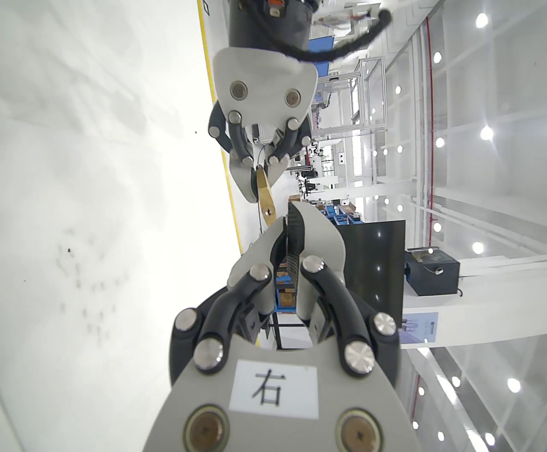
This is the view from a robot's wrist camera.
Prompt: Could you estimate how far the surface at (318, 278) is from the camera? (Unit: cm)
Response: 8.1

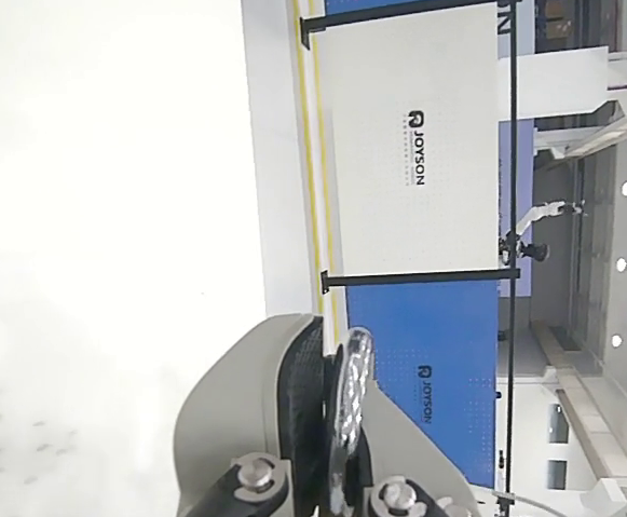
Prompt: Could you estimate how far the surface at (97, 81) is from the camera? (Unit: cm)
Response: 35.7

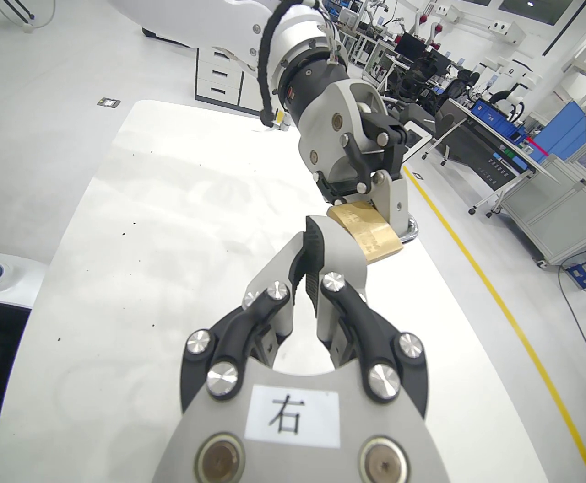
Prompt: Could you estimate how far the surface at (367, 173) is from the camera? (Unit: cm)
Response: 14.2

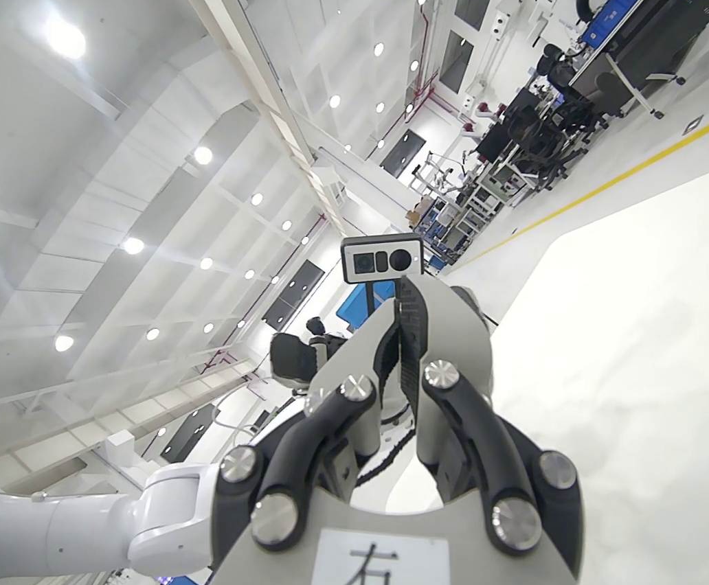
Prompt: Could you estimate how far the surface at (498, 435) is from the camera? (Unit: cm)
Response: 6.9

